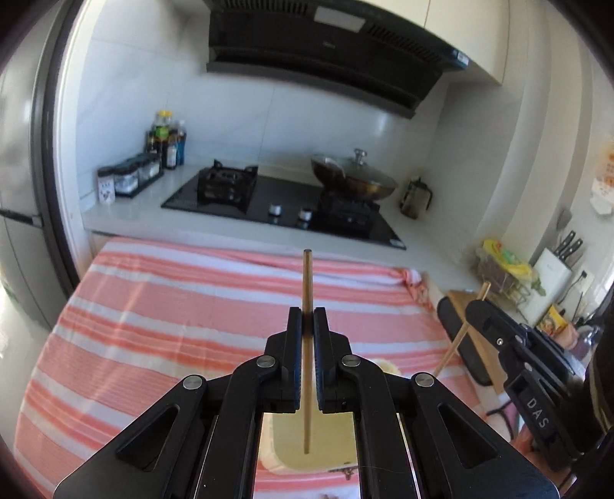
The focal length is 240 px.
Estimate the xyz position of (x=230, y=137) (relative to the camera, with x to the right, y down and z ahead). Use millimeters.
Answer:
(-328, -508, 913)

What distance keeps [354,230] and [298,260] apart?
0.26 meters

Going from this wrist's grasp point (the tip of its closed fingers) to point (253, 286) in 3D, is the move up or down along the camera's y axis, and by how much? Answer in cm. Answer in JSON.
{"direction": "down", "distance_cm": 3.5}

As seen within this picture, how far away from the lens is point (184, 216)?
0.56 m

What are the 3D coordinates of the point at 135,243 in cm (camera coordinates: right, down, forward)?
(-41.6, -2.5, 47.3)

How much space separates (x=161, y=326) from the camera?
0.35 m

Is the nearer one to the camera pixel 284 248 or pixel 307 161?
pixel 284 248

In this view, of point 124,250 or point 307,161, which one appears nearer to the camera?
point 124,250

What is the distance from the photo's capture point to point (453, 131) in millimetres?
802

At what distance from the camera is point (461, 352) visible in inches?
16.49

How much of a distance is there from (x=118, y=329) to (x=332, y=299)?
44.7cm

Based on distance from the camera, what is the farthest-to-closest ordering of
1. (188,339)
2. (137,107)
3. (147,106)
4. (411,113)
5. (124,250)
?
(411,113), (147,106), (137,107), (124,250), (188,339)

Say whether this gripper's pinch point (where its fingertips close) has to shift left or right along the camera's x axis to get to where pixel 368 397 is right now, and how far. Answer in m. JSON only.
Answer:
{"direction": "right", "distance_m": 0.019}

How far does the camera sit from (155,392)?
0.820 feet

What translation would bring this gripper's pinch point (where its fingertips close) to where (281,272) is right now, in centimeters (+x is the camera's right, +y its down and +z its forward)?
(-5.3, 0.7, 40.6)

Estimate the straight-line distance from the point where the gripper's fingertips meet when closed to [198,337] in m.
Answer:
0.30

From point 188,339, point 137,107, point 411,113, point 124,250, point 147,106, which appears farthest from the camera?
point 411,113

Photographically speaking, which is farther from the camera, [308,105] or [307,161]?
[307,161]

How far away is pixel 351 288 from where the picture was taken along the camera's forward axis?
0.57m

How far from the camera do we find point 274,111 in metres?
0.87

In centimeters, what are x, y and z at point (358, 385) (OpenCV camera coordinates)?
(1.8, 4.3, 6.7)

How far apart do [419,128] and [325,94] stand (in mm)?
478

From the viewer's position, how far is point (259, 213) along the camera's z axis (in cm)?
66.2

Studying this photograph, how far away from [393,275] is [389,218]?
1.294ft

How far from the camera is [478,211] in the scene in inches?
26.56

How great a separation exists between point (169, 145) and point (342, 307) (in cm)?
89.1

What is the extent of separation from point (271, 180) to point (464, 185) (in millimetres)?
786
